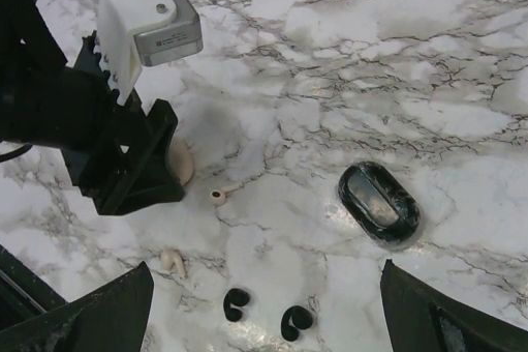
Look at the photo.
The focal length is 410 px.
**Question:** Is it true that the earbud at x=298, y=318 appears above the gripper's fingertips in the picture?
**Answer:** no

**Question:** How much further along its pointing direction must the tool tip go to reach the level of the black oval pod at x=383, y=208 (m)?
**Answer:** approximately 0.102 metres

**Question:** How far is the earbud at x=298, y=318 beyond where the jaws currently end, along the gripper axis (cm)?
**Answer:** approximately 5.8 centimetres

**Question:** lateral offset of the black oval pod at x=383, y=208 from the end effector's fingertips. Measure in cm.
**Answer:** right: 7.6 centimetres

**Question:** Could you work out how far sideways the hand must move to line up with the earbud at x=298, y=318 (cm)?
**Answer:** right: 1.9 centimetres

